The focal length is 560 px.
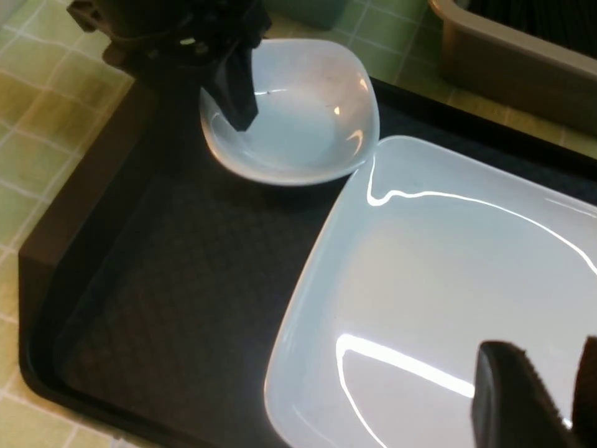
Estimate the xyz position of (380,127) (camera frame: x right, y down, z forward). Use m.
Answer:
(0.064, -0.076, 0.440)

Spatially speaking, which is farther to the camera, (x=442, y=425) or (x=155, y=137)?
(x=155, y=137)

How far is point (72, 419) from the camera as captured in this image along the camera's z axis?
34.3cm

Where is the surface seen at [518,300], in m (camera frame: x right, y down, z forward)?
(0.154, 0.054, 0.383)

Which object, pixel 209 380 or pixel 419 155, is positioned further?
pixel 419 155

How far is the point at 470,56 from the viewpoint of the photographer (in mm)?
417

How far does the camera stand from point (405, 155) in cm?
41.0

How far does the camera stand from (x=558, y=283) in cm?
38.9

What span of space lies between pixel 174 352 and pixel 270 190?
13.0 centimetres

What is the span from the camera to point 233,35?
33.1 centimetres

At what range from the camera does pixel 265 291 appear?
37.9 cm

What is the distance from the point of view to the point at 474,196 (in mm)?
413

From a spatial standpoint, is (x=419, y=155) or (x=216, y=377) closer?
(x=216, y=377)

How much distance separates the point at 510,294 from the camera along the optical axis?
0.385 metres

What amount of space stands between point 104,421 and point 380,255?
201 millimetres

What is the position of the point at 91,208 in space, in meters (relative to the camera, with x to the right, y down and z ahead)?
(-0.131, -0.009, 0.371)

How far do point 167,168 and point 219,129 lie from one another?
4.8cm

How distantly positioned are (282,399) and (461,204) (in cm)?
19.1

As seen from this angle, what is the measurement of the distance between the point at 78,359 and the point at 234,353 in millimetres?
93

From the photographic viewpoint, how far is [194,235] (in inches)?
15.54

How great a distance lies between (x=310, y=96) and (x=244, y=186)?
89 mm
